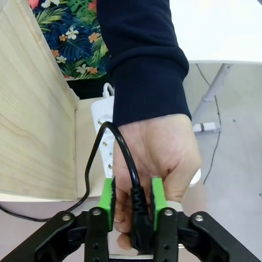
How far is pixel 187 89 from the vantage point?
154.4 centimetres

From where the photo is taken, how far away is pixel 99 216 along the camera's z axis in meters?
0.096

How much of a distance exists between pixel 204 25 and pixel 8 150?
2.253 ft

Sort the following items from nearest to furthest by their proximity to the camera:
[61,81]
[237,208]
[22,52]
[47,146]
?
[22,52]
[47,146]
[61,81]
[237,208]

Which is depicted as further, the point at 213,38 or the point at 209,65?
the point at 209,65

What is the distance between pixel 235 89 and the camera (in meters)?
1.522

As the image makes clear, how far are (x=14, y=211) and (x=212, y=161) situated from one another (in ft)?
4.108

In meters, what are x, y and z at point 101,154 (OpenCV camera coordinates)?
(-0.048, 0.038, 0.325)

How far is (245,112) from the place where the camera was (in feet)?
4.734

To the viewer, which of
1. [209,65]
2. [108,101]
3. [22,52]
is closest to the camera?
[22,52]

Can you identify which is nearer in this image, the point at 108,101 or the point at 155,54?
the point at 155,54

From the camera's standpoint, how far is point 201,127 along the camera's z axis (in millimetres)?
1378

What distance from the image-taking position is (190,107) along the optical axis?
1481 mm

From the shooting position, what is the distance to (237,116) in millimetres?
1427

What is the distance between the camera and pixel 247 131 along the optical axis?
137.9 centimetres

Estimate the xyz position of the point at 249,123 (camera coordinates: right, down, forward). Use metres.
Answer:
(0.962, -0.069, 1.407)

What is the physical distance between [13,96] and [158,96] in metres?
0.133

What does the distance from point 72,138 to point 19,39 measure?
216 millimetres

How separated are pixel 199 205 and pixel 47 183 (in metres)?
0.298

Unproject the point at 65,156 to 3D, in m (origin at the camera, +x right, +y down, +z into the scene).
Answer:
(-0.103, 0.040, 0.301)

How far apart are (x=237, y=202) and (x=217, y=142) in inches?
18.07

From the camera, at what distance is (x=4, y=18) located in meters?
0.133

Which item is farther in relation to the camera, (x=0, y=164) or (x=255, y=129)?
(x=255, y=129)
